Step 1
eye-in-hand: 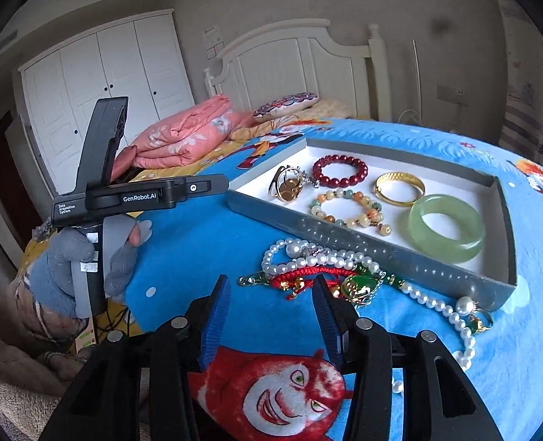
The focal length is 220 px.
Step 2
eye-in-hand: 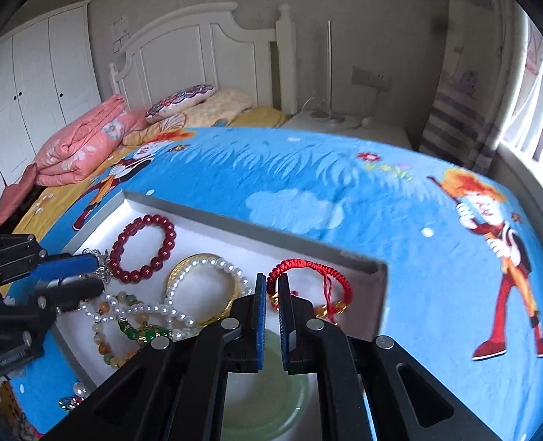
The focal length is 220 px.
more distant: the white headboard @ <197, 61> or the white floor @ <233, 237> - The white headboard.
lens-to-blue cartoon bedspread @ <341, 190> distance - 9.7 inches.
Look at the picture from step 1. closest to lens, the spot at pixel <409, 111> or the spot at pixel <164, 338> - The spot at pixel <164, 338>.
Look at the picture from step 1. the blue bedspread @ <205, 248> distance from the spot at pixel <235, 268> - 2.0 inches.
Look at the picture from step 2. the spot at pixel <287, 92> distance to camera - 37.0 inches.
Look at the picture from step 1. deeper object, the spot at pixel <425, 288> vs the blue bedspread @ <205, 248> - The blue bedspread @ <205, 248>.
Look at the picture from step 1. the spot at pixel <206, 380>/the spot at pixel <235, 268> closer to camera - The spot at pixel <206, 380>.
